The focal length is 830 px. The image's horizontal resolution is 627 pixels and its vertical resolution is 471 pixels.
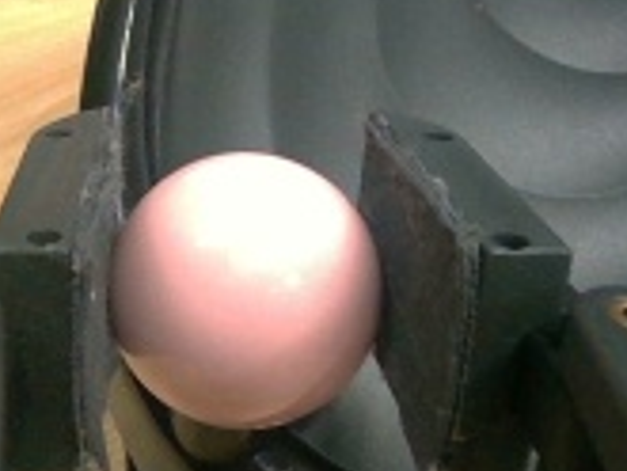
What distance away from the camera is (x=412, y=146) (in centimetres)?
9.7

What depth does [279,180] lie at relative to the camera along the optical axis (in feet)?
0.31

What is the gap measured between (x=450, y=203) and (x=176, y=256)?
0.03m

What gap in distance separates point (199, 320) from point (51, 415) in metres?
0.02

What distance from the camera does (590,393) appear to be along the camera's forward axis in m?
0.07

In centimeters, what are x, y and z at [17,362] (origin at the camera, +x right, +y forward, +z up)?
(-2.7, 7.3, -1.2)

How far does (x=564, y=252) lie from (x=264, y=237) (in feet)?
0.10

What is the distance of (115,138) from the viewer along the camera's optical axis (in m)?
0.11

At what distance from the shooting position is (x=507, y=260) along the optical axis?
3.03 inches

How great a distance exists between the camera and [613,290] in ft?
0.26

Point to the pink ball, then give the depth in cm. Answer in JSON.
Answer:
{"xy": [241, 286], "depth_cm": 8.8}

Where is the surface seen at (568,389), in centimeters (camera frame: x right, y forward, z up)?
(2.0, 7.4, -1.2)

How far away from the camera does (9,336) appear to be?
0.233 ft

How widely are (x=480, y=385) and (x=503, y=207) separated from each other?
0.02 m

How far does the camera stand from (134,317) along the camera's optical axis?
0.09 m
